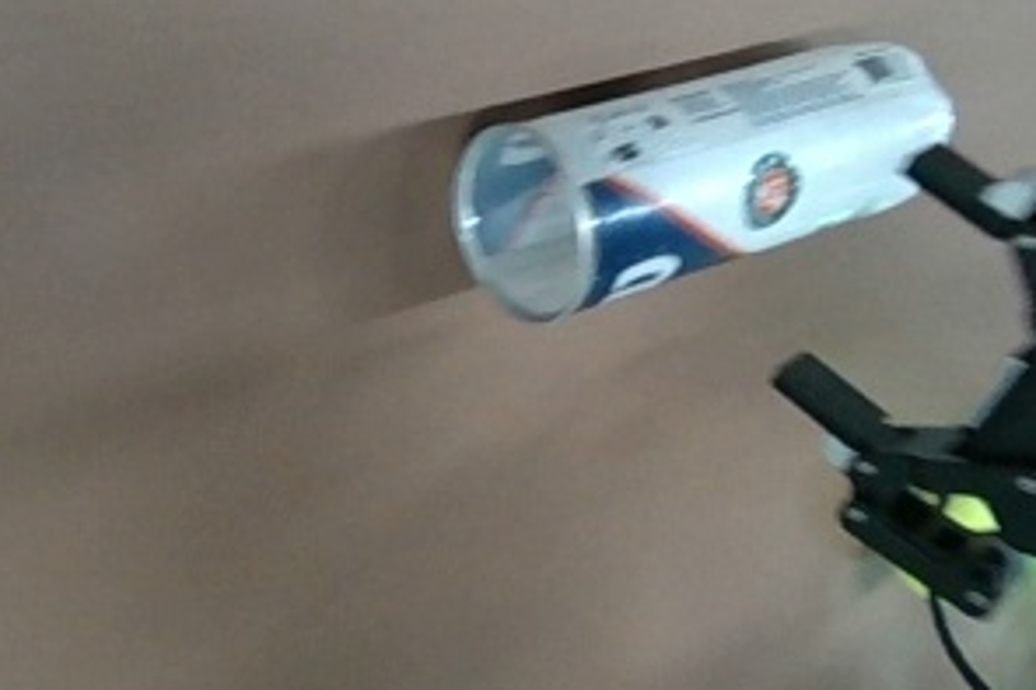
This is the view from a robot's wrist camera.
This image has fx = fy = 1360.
Prompt: Grasp planning: width of the can, in centimeters?
Response: 7.0

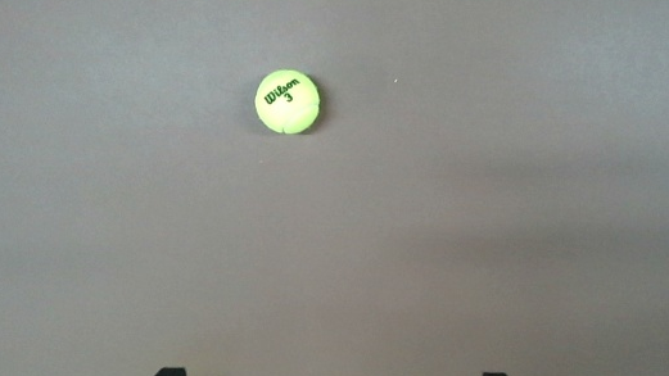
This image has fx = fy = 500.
Prompt: Grasp planning: width of the tennis ball, in centimeters?
Response: 6.6

